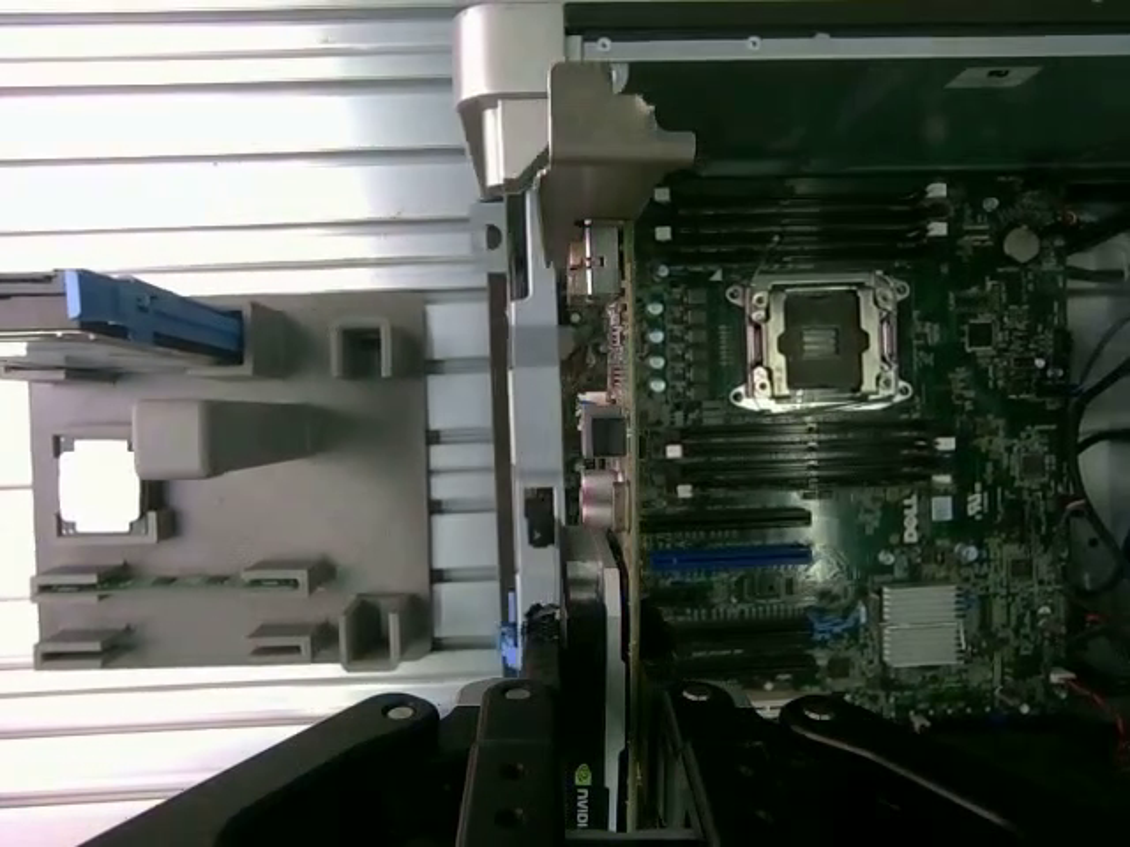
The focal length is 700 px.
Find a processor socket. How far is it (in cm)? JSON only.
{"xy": [821, 330], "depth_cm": 38.2}
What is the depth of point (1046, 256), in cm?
38.6
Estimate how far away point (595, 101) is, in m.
0.118
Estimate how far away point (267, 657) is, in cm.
37.3
